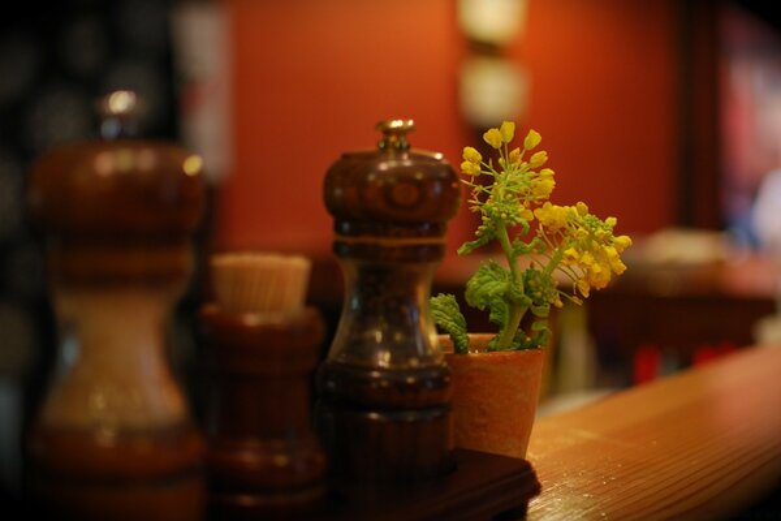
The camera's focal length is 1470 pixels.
To fit around the terracotta flower pot, the fingers should spread 5.4 cm.
The small potted plant is roughly 7.8 cm across.
The camera sees the green stem at column 516, row 280 at a depth of 66.7 cm.
